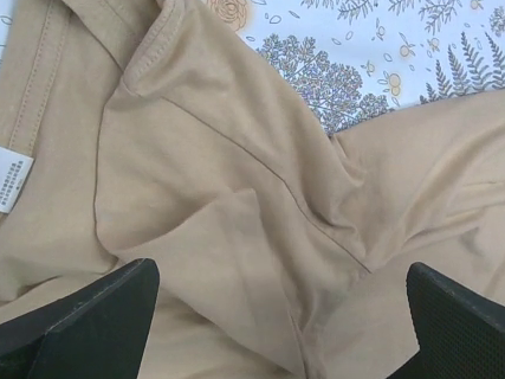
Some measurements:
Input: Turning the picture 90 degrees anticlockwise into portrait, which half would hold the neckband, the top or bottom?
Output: Bottom.
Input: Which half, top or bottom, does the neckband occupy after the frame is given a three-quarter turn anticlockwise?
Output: Top.
